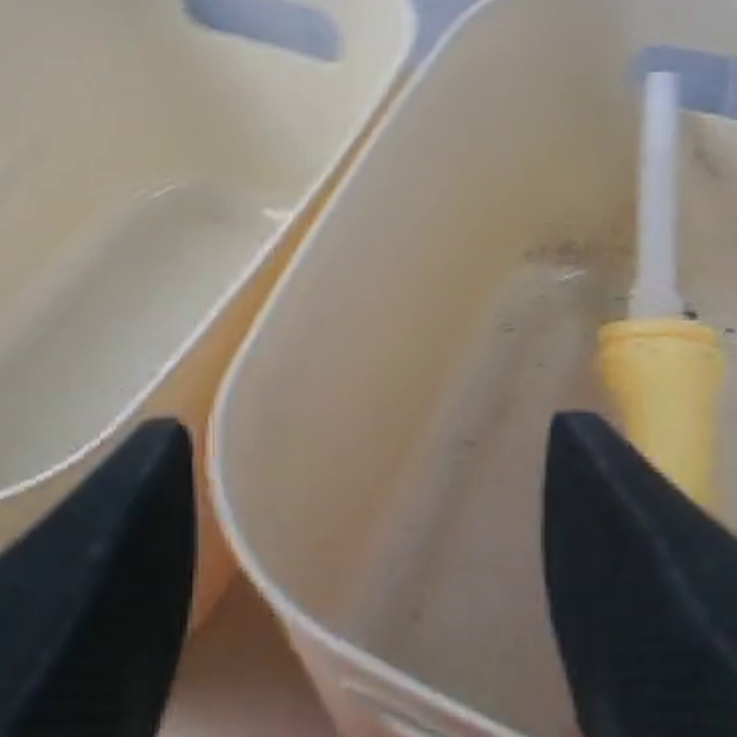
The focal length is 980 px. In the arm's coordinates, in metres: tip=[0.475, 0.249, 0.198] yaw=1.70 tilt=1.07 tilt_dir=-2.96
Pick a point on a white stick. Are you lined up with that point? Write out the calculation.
White stick: at (655, 295)
Spot straight below the gripper: (392, 681)
Gap right in the image: about 0.082 m
Gap up in the image: about 0.135 m
Image right, in the arm's axes = (cos(yaw), sin(yaw)) = (cos(1.70), sin(1.70)) = (-0.129, 0.992)
Image up, in the arm's axes = (-sin(yaw), cos(yaw)) = (-0.992, -0.129)
Move = gap right * image right + gap up * image up = 0.082 * (-0.129, 0.992) + 0.135 * (-0.992, -0.129) = (-0.144, 0.064) m
New position = tip + move = (0.475, 0.249) + (-0.144, 0.064) = (0.331, 0.313) m
Length of the move = sqrt((-0.144)^2 + 0.064^2) = 0.158 m
Lined up (within 0.02 m)? 0.158 >= 0.02, so no
